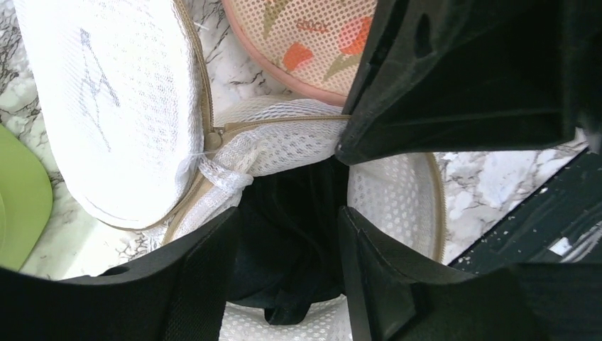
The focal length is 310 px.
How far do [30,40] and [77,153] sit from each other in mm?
64

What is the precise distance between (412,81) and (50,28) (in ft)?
0.58

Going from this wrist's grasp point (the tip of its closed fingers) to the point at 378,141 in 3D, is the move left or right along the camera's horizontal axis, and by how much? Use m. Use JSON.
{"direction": "right", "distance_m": 0.036}

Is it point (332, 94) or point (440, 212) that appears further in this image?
point (332, 94)

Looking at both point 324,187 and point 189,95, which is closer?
point 189,95

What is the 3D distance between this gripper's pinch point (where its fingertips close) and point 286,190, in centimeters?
1.2

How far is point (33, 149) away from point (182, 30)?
24.7 cm

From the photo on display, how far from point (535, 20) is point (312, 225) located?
122 mm

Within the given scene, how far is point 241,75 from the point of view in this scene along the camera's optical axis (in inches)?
9.99

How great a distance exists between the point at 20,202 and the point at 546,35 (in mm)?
299

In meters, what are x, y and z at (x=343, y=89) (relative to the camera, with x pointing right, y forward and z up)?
(0.027, 0.210, 0.058)

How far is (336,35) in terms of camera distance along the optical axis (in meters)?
0.21

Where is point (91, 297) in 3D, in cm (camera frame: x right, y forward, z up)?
(-3.2, 4.5, -1.8)

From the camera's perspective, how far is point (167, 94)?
12.2 cm

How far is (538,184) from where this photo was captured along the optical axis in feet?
0.86

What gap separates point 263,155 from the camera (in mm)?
137

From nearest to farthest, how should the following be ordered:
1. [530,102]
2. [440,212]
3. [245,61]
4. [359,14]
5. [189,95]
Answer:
[530,102], [189,95], [440,212], [359,14], [245,61]

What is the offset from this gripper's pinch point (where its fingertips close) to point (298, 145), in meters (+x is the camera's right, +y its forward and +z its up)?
(0.005, -0.016, 0.031)

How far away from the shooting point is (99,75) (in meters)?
0.14

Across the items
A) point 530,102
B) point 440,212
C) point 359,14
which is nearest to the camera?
point 530,102

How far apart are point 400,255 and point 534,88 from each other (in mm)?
57

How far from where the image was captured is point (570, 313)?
0.101 ft

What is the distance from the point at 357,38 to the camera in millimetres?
213

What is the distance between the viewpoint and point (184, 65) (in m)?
0.11

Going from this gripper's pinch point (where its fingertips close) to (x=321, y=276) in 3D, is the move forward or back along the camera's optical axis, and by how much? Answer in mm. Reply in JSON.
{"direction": "forward", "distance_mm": 19}

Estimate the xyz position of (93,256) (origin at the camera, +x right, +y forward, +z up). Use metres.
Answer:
(-0.192, 0.277, -0.074)

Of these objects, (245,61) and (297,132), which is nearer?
(297,132)
